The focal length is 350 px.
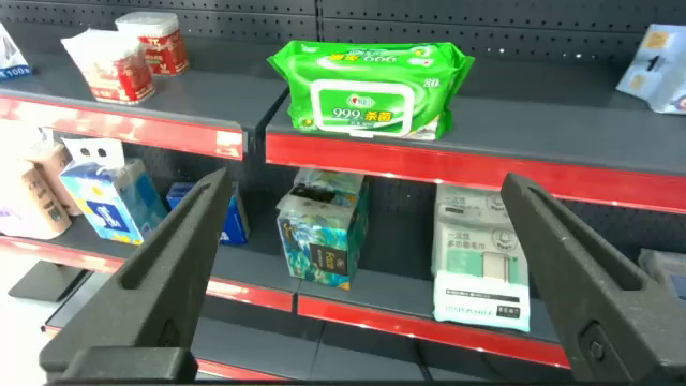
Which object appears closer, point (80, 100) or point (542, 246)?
point (542, 246)

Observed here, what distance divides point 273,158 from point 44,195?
74.3 centimetres

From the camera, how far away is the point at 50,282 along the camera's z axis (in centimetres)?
158.8

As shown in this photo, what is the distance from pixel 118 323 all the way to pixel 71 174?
34.24 inches

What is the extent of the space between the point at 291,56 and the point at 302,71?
0.078 ft

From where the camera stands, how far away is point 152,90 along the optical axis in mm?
530

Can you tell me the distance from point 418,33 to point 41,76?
2.115ft

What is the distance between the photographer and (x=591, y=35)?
57.8 centimetres

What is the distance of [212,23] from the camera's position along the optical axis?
2.293 feet

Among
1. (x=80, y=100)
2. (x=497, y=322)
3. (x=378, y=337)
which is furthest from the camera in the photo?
(x=378, y=337)

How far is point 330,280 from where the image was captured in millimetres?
724

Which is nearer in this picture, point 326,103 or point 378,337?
point 326,103

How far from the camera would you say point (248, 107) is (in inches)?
19.56

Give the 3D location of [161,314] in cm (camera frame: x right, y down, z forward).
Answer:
(-4.0, 2.6, 7.8)

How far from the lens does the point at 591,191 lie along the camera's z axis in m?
0.398

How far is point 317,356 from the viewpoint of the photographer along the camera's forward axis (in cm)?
100.0

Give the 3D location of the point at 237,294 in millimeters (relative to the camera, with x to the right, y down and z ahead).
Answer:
(-224, 207, 765)

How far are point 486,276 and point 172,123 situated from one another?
0.597m

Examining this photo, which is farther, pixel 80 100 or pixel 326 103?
pixel 80 100

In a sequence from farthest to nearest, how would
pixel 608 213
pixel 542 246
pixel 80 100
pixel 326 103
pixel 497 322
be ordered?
pixel 608 213
pixel 497 322
pixel 80 100
pixel 326 103
pixel 542 246

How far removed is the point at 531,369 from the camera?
96.3 centimetres

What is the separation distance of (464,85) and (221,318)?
3.190ft

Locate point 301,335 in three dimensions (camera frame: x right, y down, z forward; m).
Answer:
(-0.118, 0.405, 1.049)
